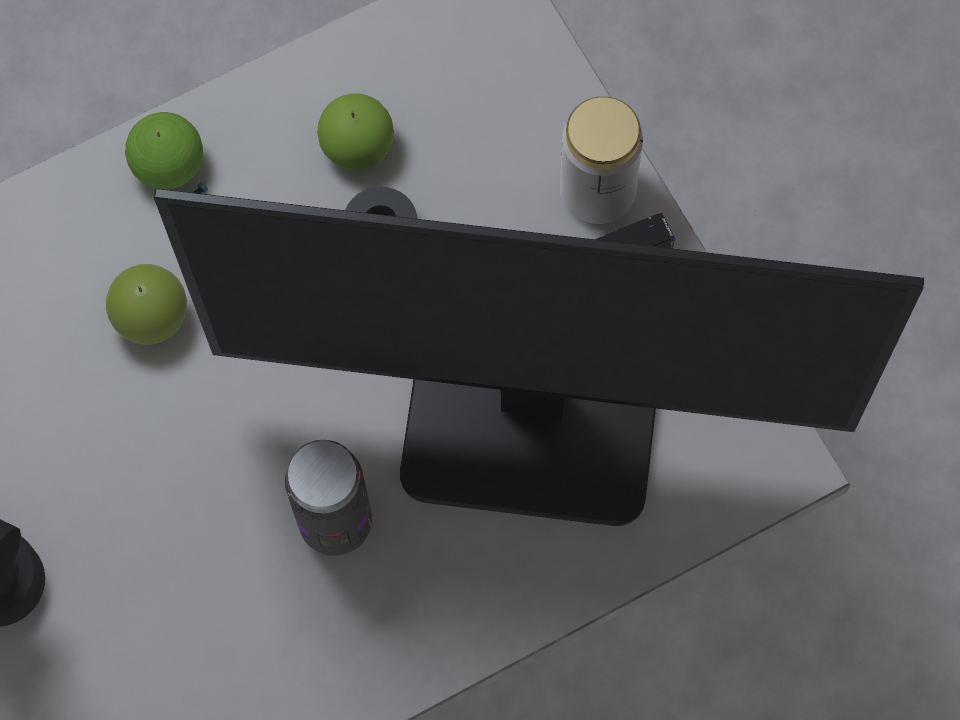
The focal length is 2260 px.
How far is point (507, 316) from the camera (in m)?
1.76
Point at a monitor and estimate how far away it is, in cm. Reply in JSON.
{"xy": [535, 340], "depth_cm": 180.5}
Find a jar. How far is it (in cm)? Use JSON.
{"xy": [600, 160], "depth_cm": 196.7}
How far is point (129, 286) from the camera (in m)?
2.01
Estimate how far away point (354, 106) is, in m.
2.07
